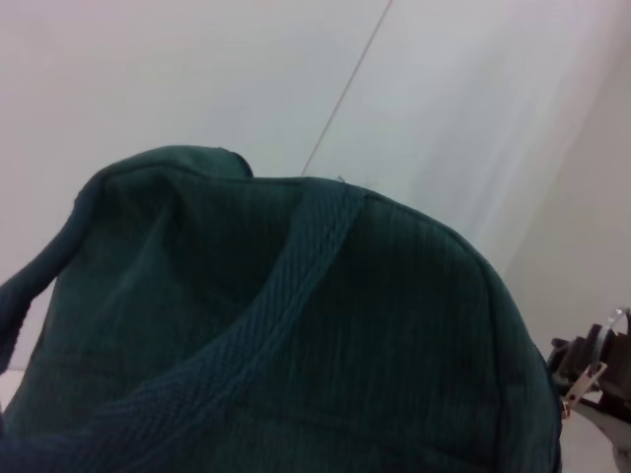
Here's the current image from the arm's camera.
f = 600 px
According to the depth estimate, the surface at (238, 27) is 49.6 centimetres from the camera.
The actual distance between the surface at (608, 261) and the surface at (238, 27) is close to 122.0 centimetres.
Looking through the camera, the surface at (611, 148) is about 143.9 centimetres away.
